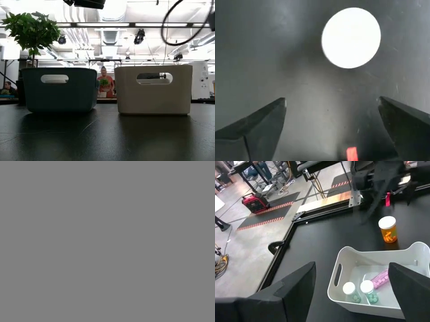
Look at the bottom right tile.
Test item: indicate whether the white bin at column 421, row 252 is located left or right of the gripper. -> right
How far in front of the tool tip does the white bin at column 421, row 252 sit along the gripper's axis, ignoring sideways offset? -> 178 millimeters
